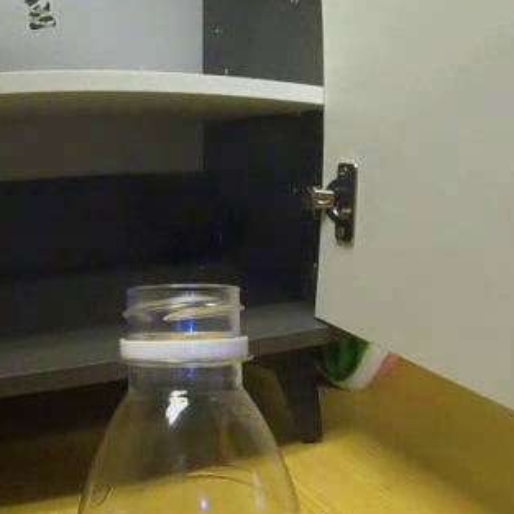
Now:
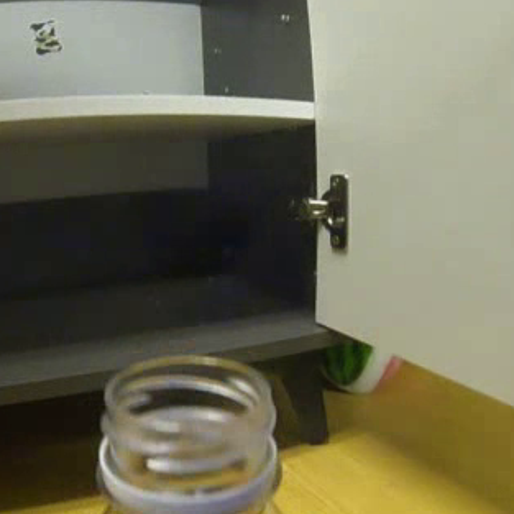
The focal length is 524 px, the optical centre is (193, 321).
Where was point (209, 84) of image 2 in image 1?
[208, 64]
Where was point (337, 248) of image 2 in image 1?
[342, 240]
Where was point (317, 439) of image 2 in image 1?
[311, 437]
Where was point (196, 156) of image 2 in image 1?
[192, 139]
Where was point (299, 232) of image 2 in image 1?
[301, 222]
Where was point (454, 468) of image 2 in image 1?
[450, 471]
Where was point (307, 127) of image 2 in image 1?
[315, 112]
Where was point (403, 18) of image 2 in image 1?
[424, 2]
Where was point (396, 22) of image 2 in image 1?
[417, 5]
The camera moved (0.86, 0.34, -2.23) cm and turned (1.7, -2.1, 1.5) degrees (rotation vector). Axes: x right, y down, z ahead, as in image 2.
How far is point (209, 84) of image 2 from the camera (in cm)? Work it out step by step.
Same point in image 1: (208, 64)
Lens distortion: too large to triangulate
Depth by eye ≈ 58.7 cm
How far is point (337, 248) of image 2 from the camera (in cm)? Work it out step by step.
Same point in image 1: (342, 240)
Lens distortion: too large to triangulate
Depth by eye ≈ 36.8 cm
